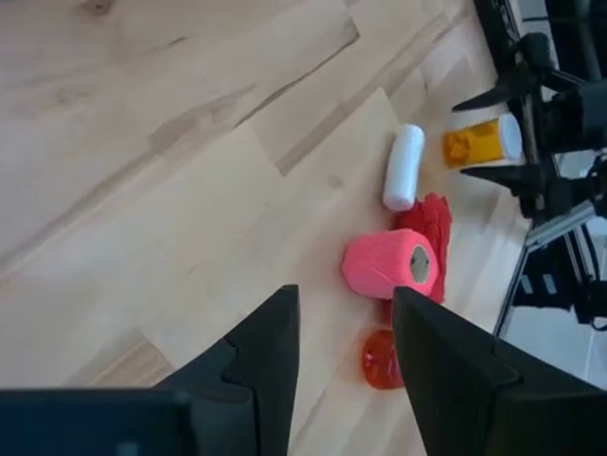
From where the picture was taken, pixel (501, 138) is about 15.3 in away.
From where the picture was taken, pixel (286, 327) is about 3.2 in away.
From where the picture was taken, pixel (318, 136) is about 11.7 in away.
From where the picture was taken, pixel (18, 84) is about 6.8 in away.
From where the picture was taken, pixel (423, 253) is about 11.5 in away.
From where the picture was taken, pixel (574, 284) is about 27.5 in away.
